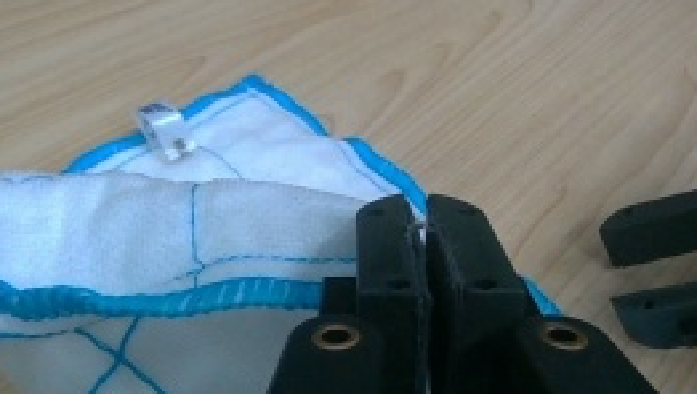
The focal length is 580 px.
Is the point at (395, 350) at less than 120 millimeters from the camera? yes
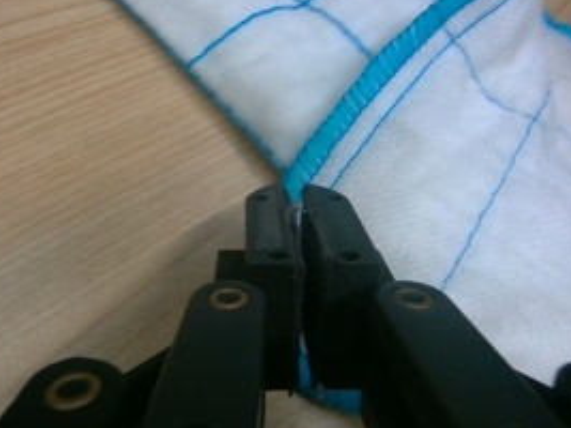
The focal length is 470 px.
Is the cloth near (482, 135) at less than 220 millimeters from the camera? yes
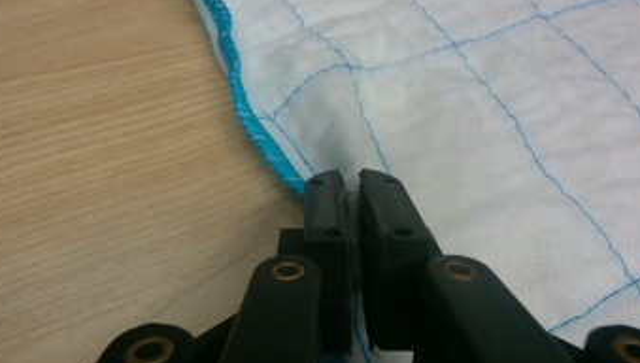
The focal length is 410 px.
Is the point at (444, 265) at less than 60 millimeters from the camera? no
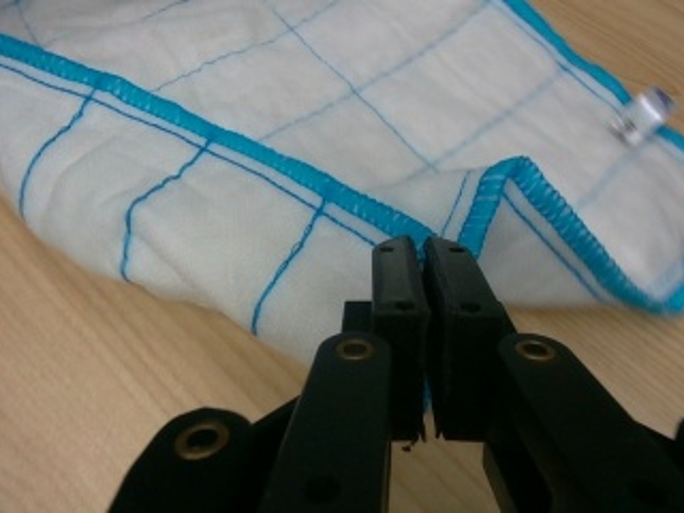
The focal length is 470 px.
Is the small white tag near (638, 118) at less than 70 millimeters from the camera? no
